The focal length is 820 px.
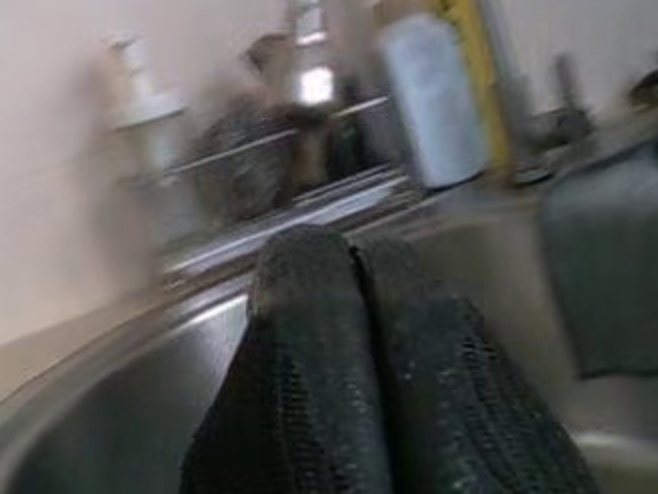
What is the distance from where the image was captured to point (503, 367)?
0.07m

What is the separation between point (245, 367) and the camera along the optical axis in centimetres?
7.1

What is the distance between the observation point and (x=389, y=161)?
59.9cm

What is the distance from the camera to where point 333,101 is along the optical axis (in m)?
0.38

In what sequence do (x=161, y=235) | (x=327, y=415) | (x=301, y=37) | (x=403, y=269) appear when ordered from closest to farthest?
(x=327, y=415), (x=403, y=269), (x=301, y=37), (x=161, y=235)

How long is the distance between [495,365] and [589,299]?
0.45m

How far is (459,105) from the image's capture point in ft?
1.98

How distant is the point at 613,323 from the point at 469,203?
0.429ft

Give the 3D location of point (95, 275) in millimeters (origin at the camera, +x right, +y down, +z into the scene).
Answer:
(-171, 20, 591)

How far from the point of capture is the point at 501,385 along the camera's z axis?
68 millimetres

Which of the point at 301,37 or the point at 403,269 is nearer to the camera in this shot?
the point at 403,269

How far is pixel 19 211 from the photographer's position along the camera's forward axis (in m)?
0.57

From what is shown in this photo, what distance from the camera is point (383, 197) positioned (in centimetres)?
58.9

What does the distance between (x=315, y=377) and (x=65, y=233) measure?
21.61 inches

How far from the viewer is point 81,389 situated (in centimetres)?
44.6

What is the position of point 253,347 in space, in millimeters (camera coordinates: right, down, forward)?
(-7, 9, 72)

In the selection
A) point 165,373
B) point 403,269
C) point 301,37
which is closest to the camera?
point 403,269

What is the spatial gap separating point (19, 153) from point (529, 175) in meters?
0.36

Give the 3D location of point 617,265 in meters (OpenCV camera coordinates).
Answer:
(0.163, 0.010, 0.472)

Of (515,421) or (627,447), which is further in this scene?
(627,447)

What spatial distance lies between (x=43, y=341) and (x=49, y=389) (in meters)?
0.11

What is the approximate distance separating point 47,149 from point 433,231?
27.6 centimetres

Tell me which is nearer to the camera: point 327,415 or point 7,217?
point 327,415
